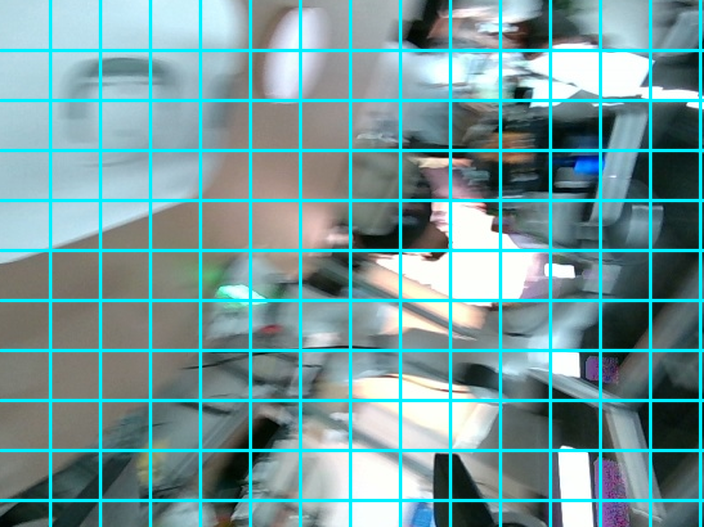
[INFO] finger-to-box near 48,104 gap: 33.4 centimeters
